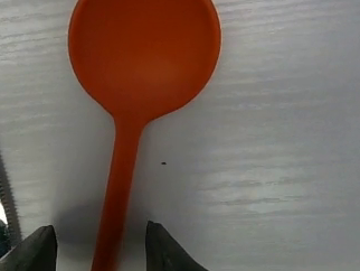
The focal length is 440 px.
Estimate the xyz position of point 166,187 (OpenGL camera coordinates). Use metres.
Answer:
(-0.005, -0.018, -0.149)

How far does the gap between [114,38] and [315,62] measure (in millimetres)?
63

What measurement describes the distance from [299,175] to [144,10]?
74 millimetres

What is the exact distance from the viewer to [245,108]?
0.476 ft

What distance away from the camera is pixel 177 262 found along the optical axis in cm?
10.4

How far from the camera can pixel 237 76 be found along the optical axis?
0.467ft

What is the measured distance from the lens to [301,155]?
5.95 inches

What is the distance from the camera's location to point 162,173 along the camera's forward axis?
0.147 m

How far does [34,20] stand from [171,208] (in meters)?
0.075

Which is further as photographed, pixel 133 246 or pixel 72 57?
pixel 133 246

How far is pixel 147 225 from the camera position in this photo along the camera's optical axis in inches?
5.56

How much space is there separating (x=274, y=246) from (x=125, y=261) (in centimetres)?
5.3

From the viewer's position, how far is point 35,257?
105mm

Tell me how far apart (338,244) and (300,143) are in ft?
0.134

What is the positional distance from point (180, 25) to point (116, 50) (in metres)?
0.019

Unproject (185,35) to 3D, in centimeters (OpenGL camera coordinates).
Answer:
(0.1, 2.7, -12.6)

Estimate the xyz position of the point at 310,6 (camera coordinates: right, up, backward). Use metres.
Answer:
(0.038, 0.038, -0.140)

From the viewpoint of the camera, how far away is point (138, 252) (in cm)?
15.3

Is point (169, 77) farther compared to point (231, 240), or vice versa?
point (231, 240)

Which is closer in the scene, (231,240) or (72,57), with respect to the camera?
(72,57)

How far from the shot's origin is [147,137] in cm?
14.4
